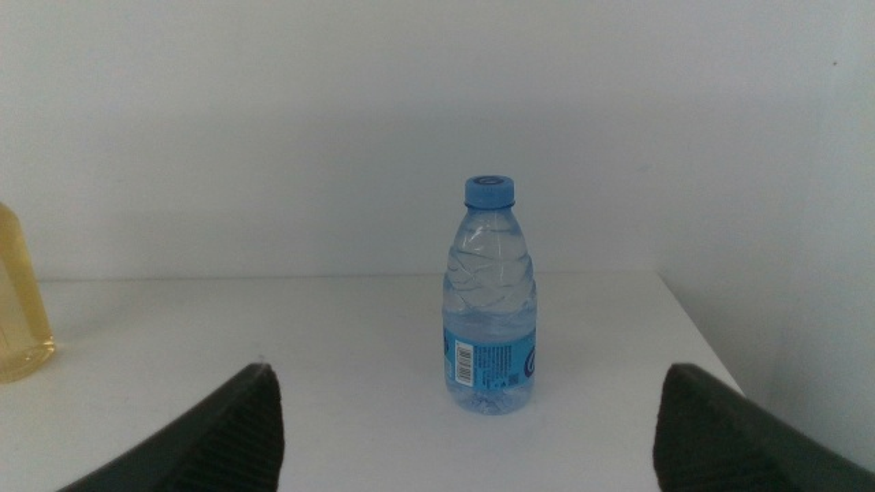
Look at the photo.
[request] how far till the fingertips are even with the bottle at (490, 299)
A) 164 mm
B) 103 mm
C) 260 mm
[reply] C
[request] Sideways, where's the bottle at (490, 299) compared to the fingertips?
A) 28 mm left
B) 28 mm right
[reply] B
